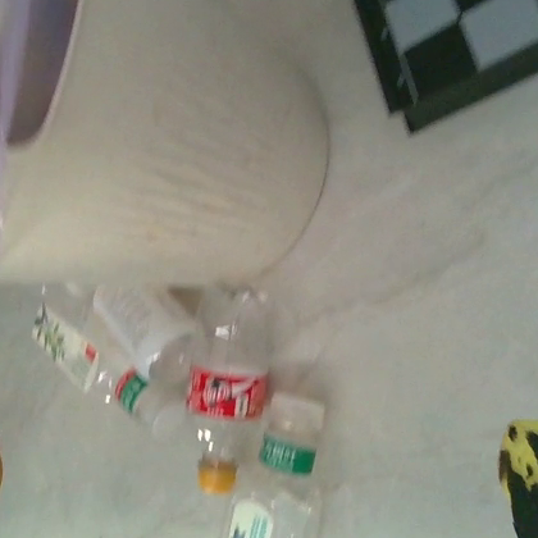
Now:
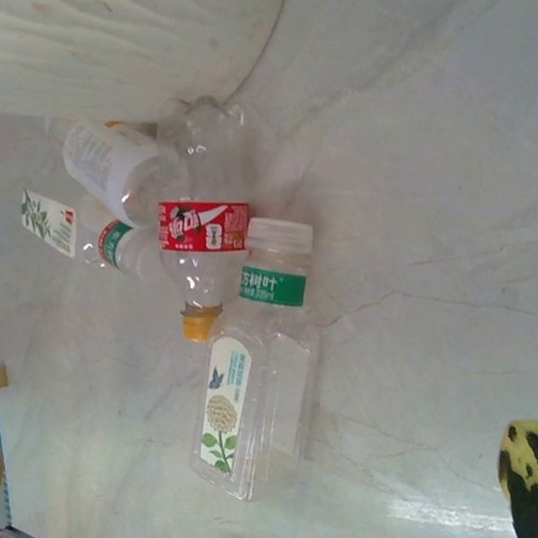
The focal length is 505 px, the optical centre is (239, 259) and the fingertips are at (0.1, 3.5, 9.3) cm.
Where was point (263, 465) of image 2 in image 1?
out of view
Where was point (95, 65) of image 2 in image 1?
[170, 265]
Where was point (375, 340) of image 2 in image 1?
[371, 510]
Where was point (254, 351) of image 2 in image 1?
[276, 518]
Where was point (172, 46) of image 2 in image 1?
[228, 250]
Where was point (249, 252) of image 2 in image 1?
[270, 423]
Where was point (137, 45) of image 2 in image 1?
[204, 251]
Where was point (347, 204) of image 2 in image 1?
[355, 391]
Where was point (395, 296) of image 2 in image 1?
[391, 476]
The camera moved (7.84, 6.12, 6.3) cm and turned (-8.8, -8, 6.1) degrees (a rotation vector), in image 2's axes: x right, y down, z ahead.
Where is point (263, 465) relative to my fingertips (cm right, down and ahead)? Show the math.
In image 1: out of view, so can't triangulate
Depth by eye ≈ 29.4 cm
Right of the camera = (x − centre x) × depth ÷ focal length = (263 − 239) × 29.4 ÷ 505 = 1.4 cm
Down from the camera = (y − centre y) × depth ÷ focal length = (465 − 259) × 29.4 ÷ 505 = 12.0 cm
From the fingertips = (right, down, depth) − fingertips = (1.4, 12.0, 29.4) − (0.1, 3.5, 9.3) = (1.3, 8.5, 20.1) cm
Would closing now pinch that exact spot? no
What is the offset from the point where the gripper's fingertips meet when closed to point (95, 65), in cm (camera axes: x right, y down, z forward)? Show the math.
In image 1: (170, 265)
Lens distortion: small
Corrected for the turn = (170, 265) rotated by (8.8, 8, -6.1) degrees = (238, 191)
Shift in x = 238 − 95 = 143 px
Pixels from centre = 238 − 239 = -1 px
Depth = (focal length × move right − pixels from centre × move ahead) ÷ shift = (505 × 7.84 − (-1) × 6.3) ÷ 143 = (3959.2 − (-6.3)) ÷ 143 = 3965.5 ÷ 143 = 27.7 cm
Right of the camera = (x − centre x) × depth ÷ focal length = (95 − 239) × 27.7 ÷ 505 = -7.9 cm
Down from the camera = (y − centre y) × depth ÷ focal length = (65 − 259) × 27.7 ÷ 505 = -10.6 cm
From the fingertips = (right, down, depth) − fingertips = (-7.9, -10.6, 27.7) − (0.1, 3.5, 9.3) = (-8.0, -14.1, 18.4) cm
Would closing now pinch that exact spot? no
